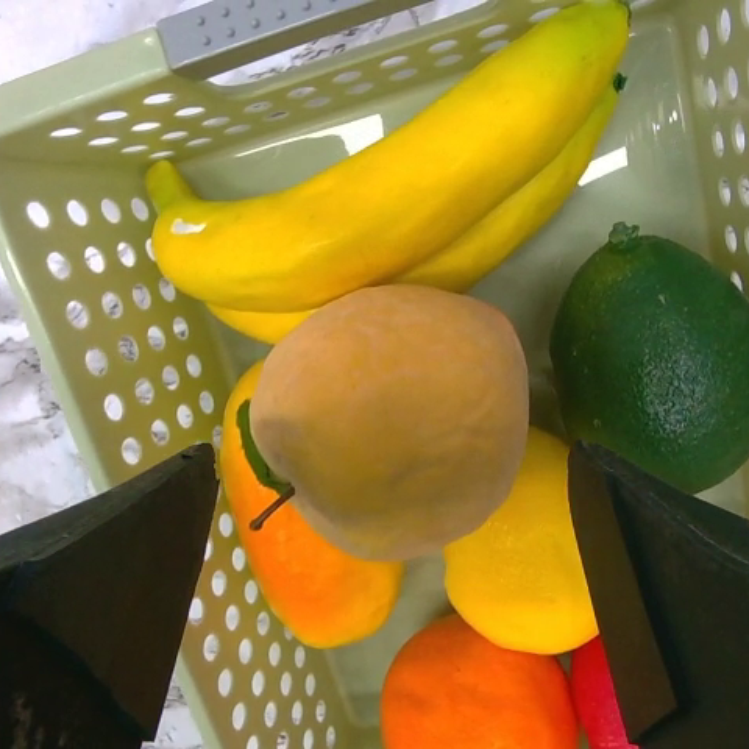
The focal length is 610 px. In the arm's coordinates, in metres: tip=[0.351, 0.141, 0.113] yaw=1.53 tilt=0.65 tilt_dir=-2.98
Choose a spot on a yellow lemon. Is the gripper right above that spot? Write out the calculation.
Yellow lemon: pixel (515, 581)
Where the gripper would land: (394, 459)
Gap right in the image ≈ 0.030 m
Gap up in the image ≈ -0.056 m
Image right, in the arm's axes = (cos(yaw), sin(yaw)) = (cos(1.53), sin(1.53)) = (0.041, 0.999)
Image up, in the arm's axes = (-sin(yaw), cos(yaw)) = (-0.999, 0.041)
Move = gap right × image right + gap up × image up = 0.030 × (0.041, 0.999) + (-0.056) × (-0.999, 0.041) = (0.057, 0.028) m
Goal = tip + move = (0.351, 0.141) + (0.057, 0.028) = (0.408, 0.169) m
Distance to move = √(0.057² + 0.028²) = 0.064 m
Lined up (within 0.02 m)? 0.064 ≥ 0.02, so no
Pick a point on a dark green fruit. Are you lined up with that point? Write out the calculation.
Dark green fruit: pixel (660, 351)
Where the gripper would land: (394, 459)
Gap right in the image ≈ 0.068 m
Gap up in the image ≈ 0.021 m
Image right, in the arm's axes = (cos(yaw), sin(yaw)) = (cos(1.53), sin(1.53)) = (0.041, 0.999)
Image up, in the arm's axes = (-sin(yaw), cos(yaw)) = (-0.999, 0.041)
Move = gap right × image right + gap up × image up = 0.068 × (0.041, 0.999) + 0.021 × (-0.999, 0.041) = (-0.018, 0.069) m
Goal = tip + move = (0.351, 0.141) + (-0.018, 0.069) = (0.333, 0.210) m
Distance to move = √((-0.018)² + 0.069²) = 0.071 m
Lined up (within 0.02 m)? 0.071 ≥ 0.02, so no
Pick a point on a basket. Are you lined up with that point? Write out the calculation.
Basket: pixel (727, 152)
Where the gripper would land: (394, 459)
Gap right in the image ≈ 0.091 m
Gap up in the image ≈ 0.076 m
Image right, in the arm's axes = (cos(yaw), sin(yaw)) = (cos(1.53), sin(1.53)) = (0.041, 0.999)
Image up, in the arm's axes = (-sin(yaw), cos(yaw)) = (-0.999, 0.041)
Move = gap right × image right + gap up × image up = 0.091 × (0.041, 0.999) + 0.076 × (-0.999, 0.041) = (-0.072, 0.094) m
Goal = tip + move = (0.351, 0.141) + (-0.072, 0.094) = (0.279, 0.235) m
Distance to move = √((-0.072)² + 0.094²) = 0.118 m
Lined up (within 0.02 m)? 0.118 ≥ 0.02, so no
